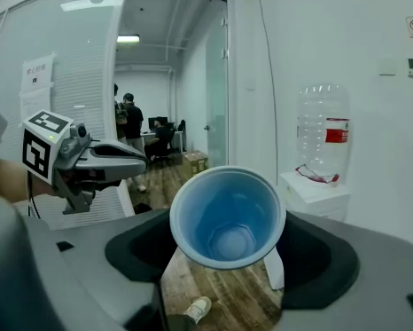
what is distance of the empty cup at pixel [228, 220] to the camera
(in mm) about 105 mm
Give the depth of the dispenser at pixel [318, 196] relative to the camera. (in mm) about 451 mm
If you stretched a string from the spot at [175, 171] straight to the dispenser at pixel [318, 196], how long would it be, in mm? about 2692 mm
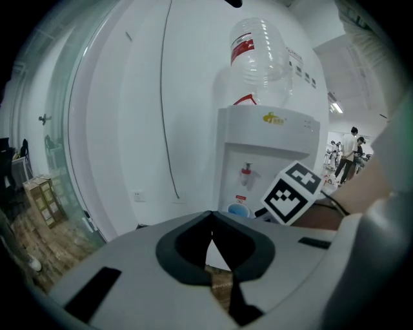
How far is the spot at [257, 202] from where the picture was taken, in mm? about 301 mm
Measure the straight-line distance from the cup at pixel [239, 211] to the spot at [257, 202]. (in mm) about 72 mm
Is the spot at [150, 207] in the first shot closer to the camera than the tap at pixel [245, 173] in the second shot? no
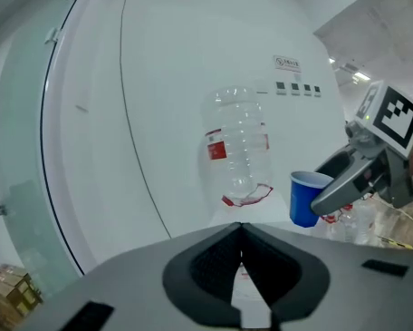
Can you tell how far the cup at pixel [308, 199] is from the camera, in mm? about 155 mm
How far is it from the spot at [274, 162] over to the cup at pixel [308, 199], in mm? about 664 mm
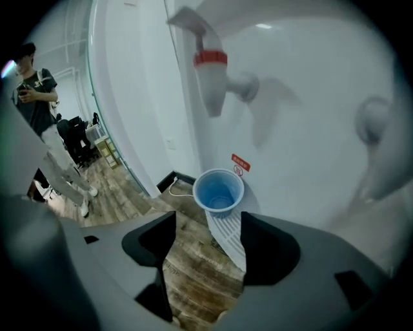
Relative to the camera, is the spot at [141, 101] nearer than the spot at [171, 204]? yes
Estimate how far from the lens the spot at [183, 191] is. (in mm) about 749 mm
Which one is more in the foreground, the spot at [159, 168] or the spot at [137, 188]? the spot at [159, 168]
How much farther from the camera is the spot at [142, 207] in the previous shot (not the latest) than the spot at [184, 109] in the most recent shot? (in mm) 251 mm
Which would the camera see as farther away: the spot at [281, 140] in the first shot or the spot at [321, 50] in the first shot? the spot at [281, 140] in the first shot
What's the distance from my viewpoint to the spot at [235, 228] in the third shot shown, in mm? about 98 mm
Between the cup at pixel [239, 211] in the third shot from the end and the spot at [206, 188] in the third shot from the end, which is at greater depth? the spot at [206, 188] in the third shot from the end
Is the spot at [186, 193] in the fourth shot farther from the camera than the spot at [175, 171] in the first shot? no
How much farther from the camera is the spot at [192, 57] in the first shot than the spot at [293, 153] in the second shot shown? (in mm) 2127 mm
